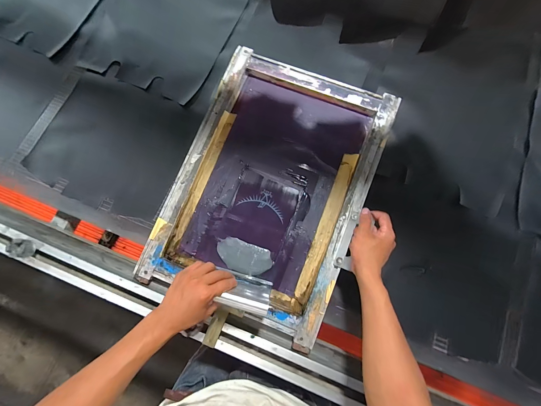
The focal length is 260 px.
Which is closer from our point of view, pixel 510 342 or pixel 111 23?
pixel 510 342

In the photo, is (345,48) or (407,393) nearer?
(407,393)

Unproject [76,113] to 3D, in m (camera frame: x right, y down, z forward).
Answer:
(-0.502, -0.231, 0.676)

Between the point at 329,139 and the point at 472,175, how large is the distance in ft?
1.08

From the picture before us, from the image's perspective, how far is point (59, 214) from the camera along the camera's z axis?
0.64 m

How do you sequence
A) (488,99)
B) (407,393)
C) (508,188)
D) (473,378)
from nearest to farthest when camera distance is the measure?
(407,393), (473,378), (508,188), (488,99)

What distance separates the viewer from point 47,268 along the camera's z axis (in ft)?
1.80

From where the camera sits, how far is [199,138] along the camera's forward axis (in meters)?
0.59

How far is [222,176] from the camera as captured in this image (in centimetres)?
60.0

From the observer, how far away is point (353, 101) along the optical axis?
23.30 inches

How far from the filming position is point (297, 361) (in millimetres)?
512

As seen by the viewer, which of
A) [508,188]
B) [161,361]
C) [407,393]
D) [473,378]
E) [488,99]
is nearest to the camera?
[407,393]

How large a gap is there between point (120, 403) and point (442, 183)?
158.7 centimetres

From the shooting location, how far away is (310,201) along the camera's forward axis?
584mm

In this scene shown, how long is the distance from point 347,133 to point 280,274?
35.4 centimetres

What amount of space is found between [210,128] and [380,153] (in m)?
0.38

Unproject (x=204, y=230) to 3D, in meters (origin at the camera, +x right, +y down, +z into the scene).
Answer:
(-0.147, 0.060, 0.584)

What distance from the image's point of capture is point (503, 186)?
582mm

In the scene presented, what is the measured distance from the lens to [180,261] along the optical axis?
22.47 inches

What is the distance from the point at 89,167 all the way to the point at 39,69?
1.054ft

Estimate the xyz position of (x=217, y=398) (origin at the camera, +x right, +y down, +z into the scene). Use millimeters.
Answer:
(-90, 331, 442)

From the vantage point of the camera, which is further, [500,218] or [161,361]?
[161,361]

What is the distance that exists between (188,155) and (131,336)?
14.43 inches
